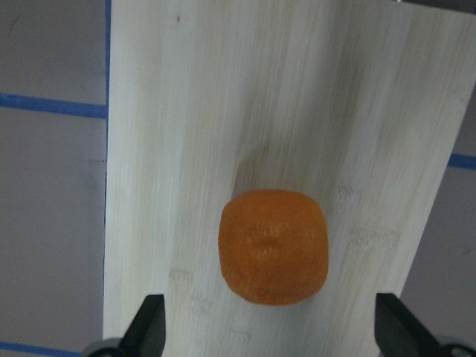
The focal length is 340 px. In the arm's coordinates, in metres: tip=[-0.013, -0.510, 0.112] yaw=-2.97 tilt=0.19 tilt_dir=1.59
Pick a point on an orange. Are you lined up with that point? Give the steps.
Orange: pixel (273, 248)
Where the gripper would land: (263, 260)
Gap right in the image ≈ 0.005 m
Gap up in the image ≈ 0.006 m
Image right, in the arm's axes = (cos(yaw), sin(yaw)) = (cos(-2.97), sin(-2.97)) = (-0.985, -0.171)
Image up, in the arm's axes = (-sin(yaw), cos(yaw)) = (0.171, -0.985)
Move = gap right · image right + gap up · image up = 0.005 · (-0.985, -0.171) + 0.006 · (0.171, -0.985) = (-0.004, -0.007) m
Goal = tip + move = (-0.013, -0.510) + (-0.004, -0.007) = (-0.017, -0.517) m
Distance to move = √((-0.004)² + (-0.007)²) = 0.008 m
Lined up (within 0.02 m)? 0.008 < 0.02, so yes
